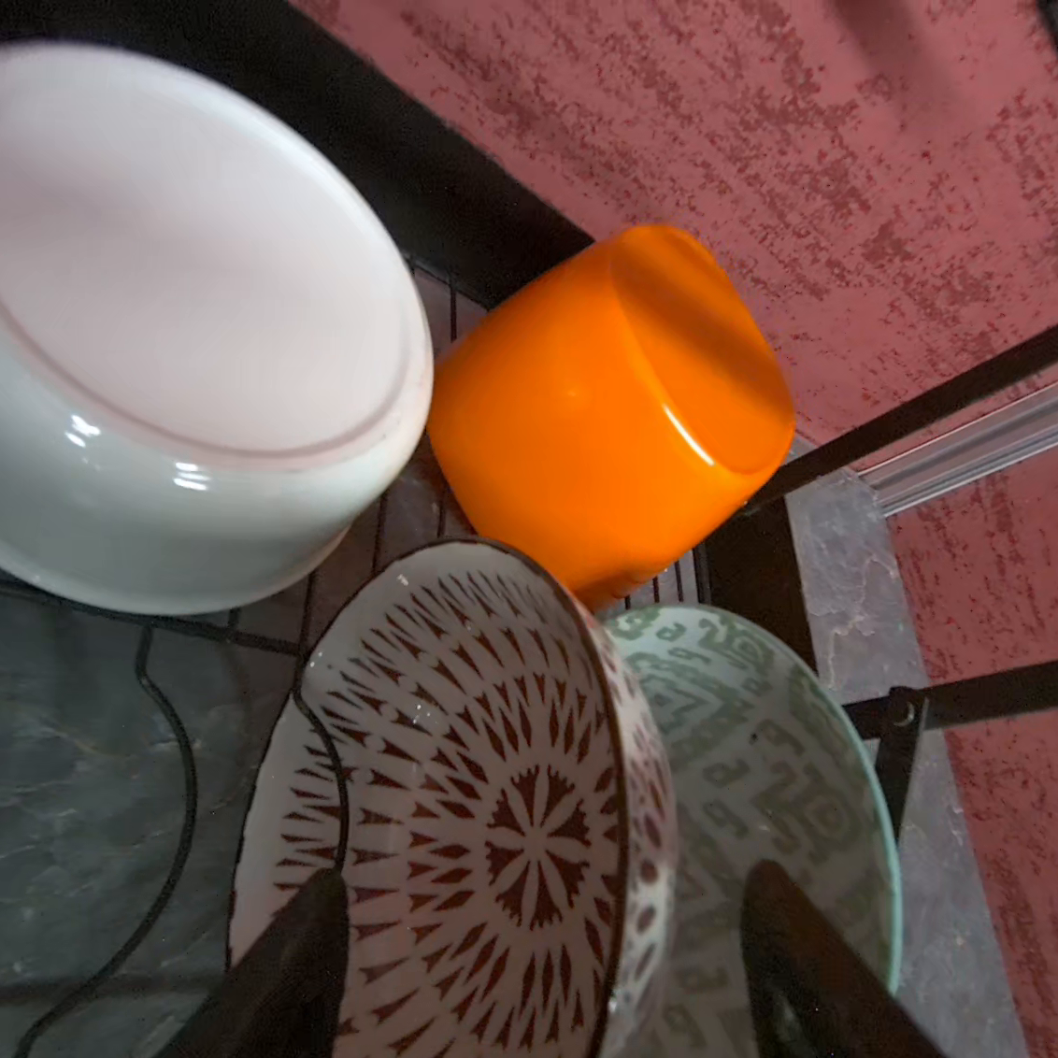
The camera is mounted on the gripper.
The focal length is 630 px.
1. Dragging the grey-green patterned bowl located at (x=777, y=792) to the right in the image: away from the centre or toward the centre?
away from the centre
2. Panning which way, left or right, would carry the grey-green patterned bowl located at (x=777, y=792) out of view before it ever reaches the centre?
left
